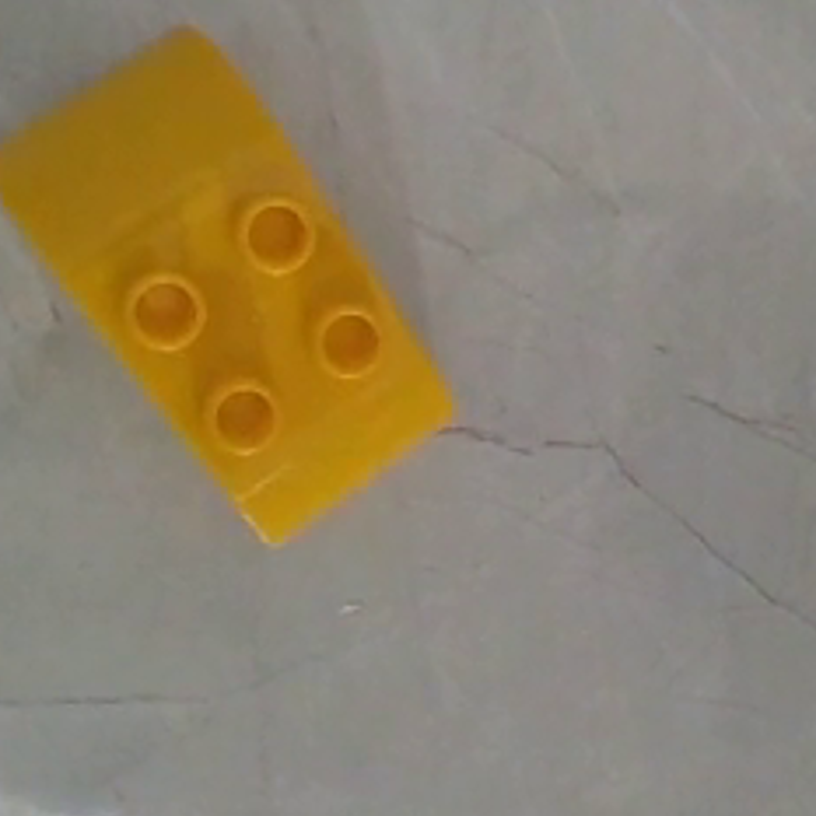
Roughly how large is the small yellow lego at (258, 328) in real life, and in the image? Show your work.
Actual size ≈ 6.0 cm
Opposite edges: (86, 91), (368, 479)
Size in pixels = √((368 - 86)² + (479 - 91)²) = 480 px
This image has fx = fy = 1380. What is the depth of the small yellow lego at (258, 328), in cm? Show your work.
Depth = focal length × actual size / size in pixels = 1380 × 6.0 / 480 = 17.2 cm
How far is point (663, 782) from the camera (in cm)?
23.9
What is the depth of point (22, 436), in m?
0.181
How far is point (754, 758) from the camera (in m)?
0.245
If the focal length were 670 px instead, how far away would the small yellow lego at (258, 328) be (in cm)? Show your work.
Depth = focal length × actual size / size in pixels = 670 × 6.0 / 480 = 8.4 cm
